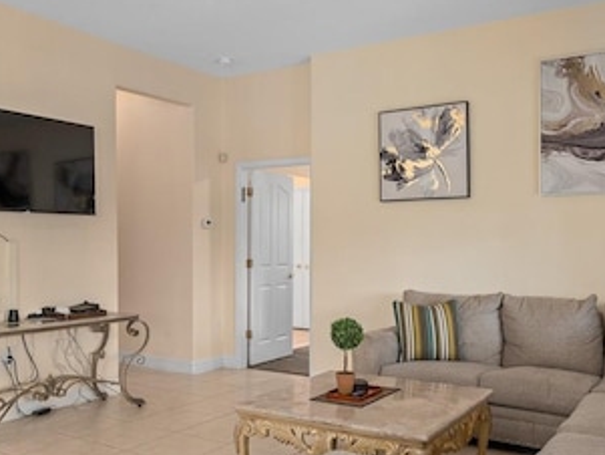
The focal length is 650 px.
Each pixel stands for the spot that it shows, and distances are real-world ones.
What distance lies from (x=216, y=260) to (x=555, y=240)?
3206mm

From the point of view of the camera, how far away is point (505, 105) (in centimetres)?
479

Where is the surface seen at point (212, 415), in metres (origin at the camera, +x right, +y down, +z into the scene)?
(-0.66, 1.36, 4.62)

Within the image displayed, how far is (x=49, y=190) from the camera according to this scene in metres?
4.58

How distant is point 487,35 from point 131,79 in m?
2.88

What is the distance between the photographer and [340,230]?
17.9 feet

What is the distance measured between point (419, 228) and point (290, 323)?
2.45 meters

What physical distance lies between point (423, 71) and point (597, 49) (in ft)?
4.09

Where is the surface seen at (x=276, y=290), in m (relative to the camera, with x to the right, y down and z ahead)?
(-0.28, 0.68, 6.84)

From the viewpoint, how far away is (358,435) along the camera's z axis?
273 centimetres

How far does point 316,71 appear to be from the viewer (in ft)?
18.5

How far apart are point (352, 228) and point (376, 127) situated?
84 cm

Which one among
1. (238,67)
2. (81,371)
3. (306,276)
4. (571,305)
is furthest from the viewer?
(306,276)

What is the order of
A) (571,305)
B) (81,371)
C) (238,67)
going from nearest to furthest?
1. (571,305)
2. (81,371)
3. (238,67)

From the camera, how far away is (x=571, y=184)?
178 inches

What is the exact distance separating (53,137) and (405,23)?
2.71m

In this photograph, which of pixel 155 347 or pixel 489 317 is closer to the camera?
pixel 489 317

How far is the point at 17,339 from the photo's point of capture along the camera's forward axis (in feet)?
14.6

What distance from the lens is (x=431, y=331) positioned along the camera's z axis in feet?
14.2

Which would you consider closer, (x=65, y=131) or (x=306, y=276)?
(x=65, y=131)

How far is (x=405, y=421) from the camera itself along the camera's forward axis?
9.05ft

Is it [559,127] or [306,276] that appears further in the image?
[306,276]

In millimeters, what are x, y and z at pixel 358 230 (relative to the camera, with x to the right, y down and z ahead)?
(462, 29, 5377)
